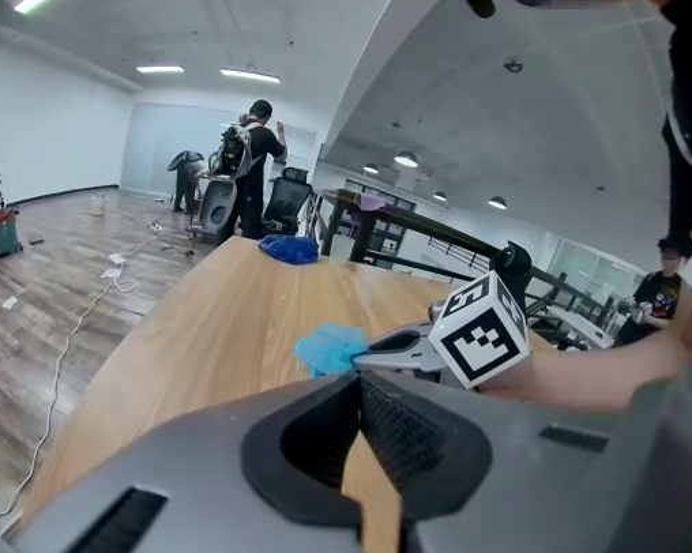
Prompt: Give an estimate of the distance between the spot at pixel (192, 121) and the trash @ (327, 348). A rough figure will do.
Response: 21 feet

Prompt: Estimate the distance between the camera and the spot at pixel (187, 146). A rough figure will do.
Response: 13 feet

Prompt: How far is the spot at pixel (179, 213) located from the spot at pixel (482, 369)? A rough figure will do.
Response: 15 feet

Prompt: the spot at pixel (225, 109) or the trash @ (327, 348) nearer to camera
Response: the trash @ (327, 348)

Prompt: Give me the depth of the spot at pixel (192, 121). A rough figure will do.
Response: 12 feet

